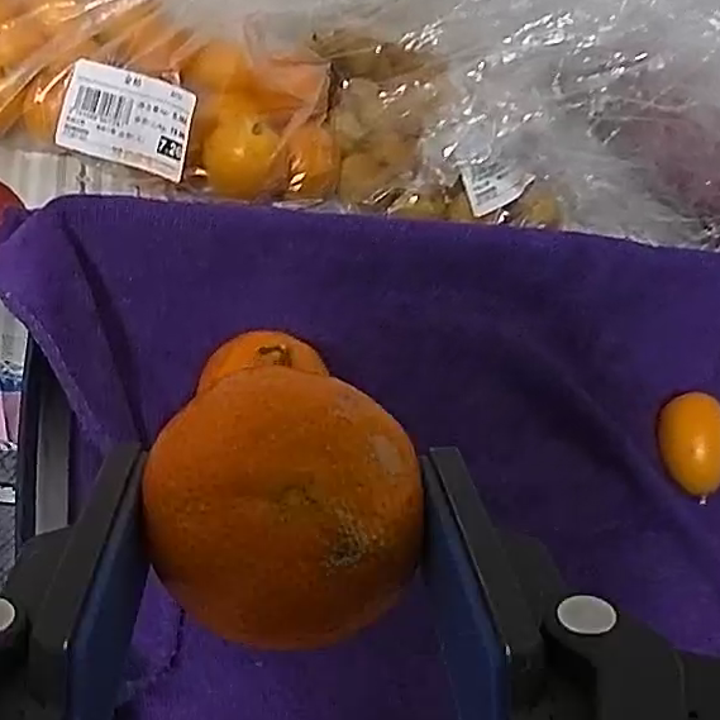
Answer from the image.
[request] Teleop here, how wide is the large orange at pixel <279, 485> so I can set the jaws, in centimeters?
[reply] around 3.8 cm
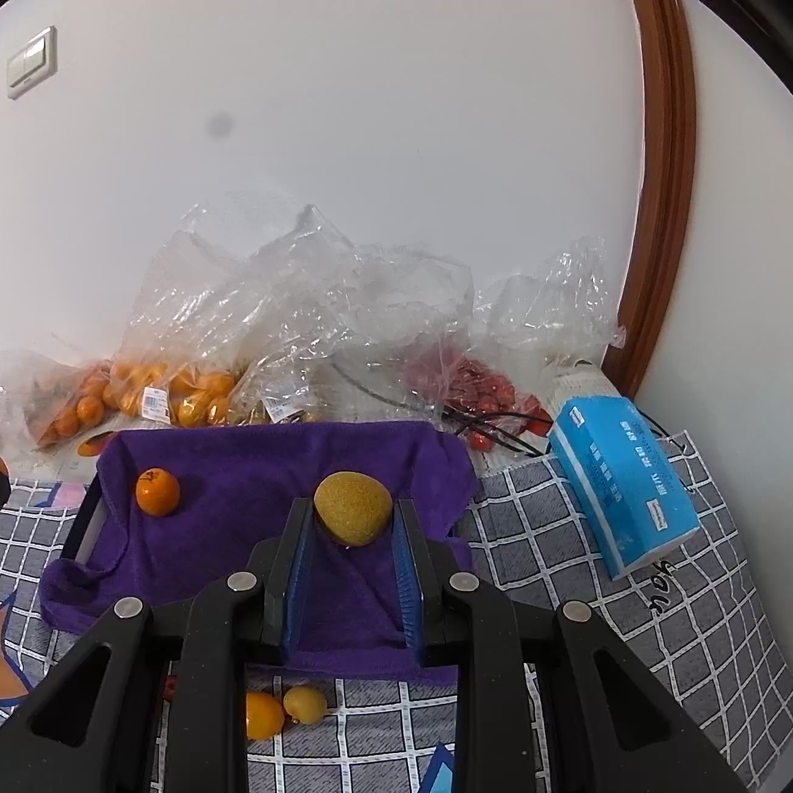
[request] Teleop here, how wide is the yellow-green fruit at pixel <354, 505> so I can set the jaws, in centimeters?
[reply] around 2.4 cm
